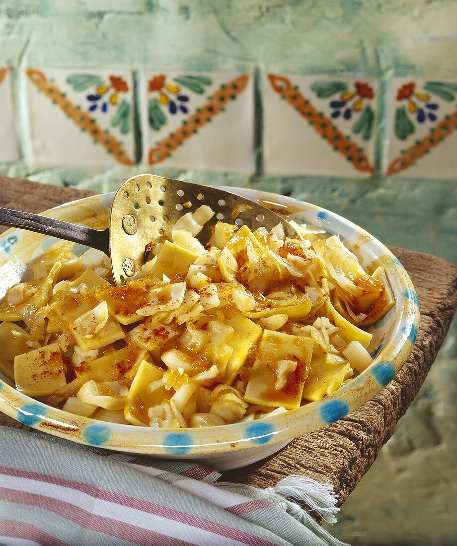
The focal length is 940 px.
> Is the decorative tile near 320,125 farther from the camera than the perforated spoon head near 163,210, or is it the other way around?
the decorative tile
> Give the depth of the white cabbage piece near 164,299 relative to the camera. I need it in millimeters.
583 millimeters
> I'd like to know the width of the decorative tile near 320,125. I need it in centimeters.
10.6 centimeters
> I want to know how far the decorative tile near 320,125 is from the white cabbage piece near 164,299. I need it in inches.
15.3 inches
